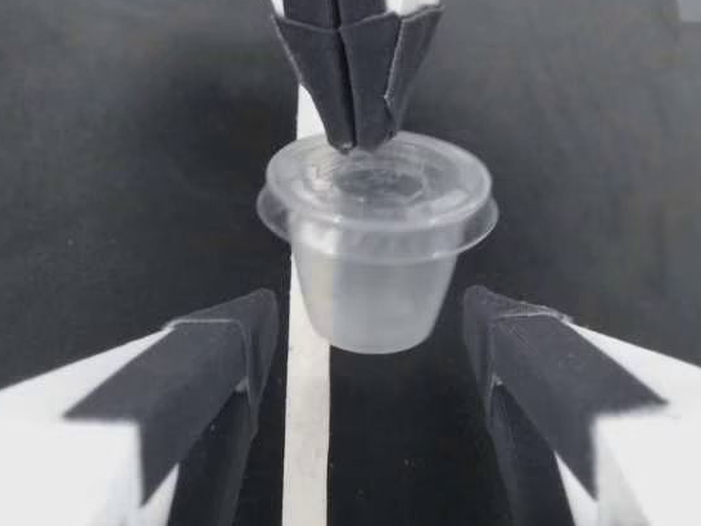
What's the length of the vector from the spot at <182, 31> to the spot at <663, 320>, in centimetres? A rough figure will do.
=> Roughly 13 cm.
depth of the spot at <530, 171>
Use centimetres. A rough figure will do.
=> Roughly 19 cm.
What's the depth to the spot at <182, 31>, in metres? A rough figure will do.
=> Roughly 0.21 m.
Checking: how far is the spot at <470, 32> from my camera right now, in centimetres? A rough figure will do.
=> Roughly 21 cm.
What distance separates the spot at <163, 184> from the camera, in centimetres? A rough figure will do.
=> Roughly 19 cm.
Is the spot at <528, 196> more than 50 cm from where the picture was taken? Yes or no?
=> No.
